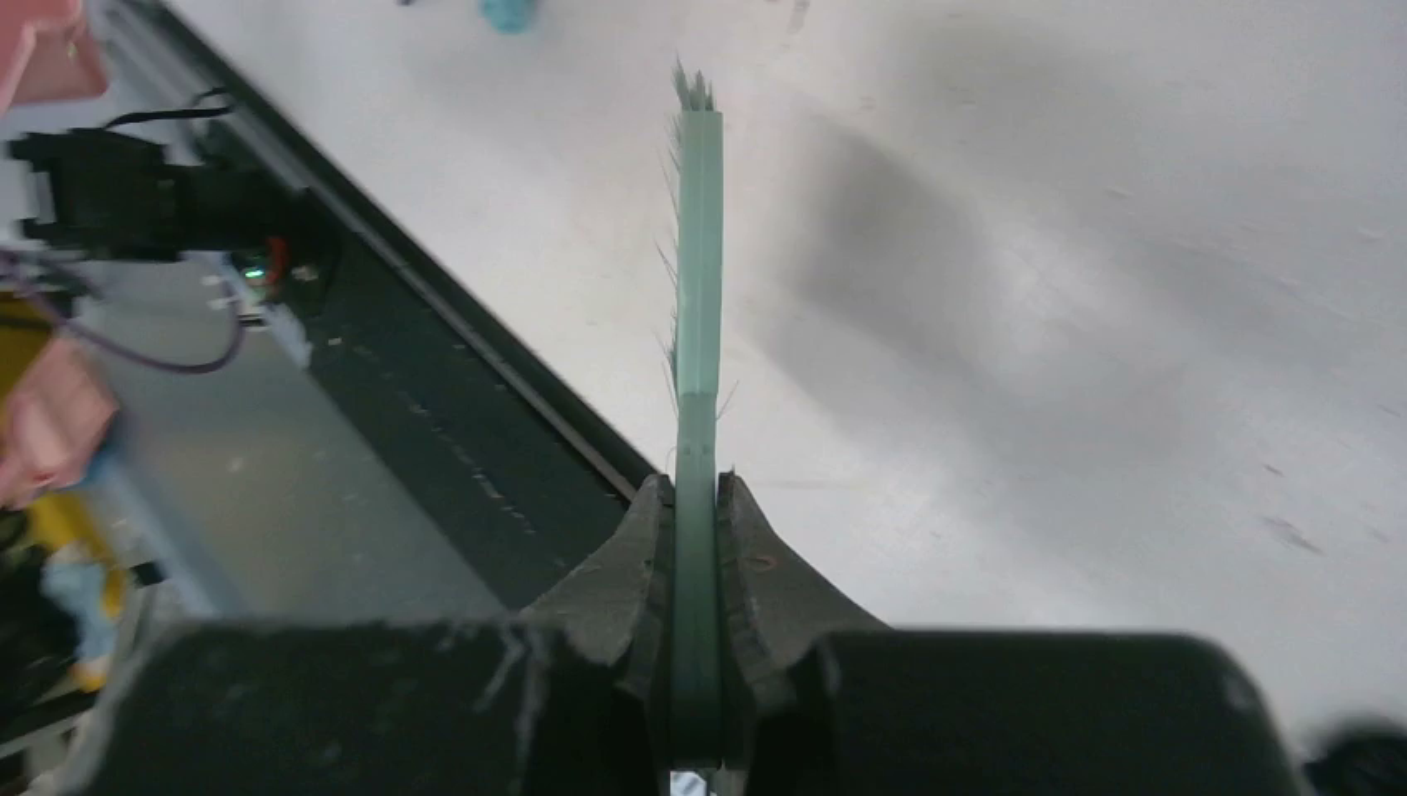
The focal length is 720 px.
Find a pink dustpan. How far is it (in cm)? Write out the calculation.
Pixel: (60, 407)
Endpoints: (10, 504), (86, 360)
Size in the image = sqrt((86 - 10)^2 + (504 - 360)^2) = 163 px
True size ≈ 19.2 cm
Distance = focal length * true size / size in the image = 720 * 19.2 / 163 = 84.8 cm
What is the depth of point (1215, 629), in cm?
27.3
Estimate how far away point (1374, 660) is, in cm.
25.0
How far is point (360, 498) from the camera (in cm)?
55.8
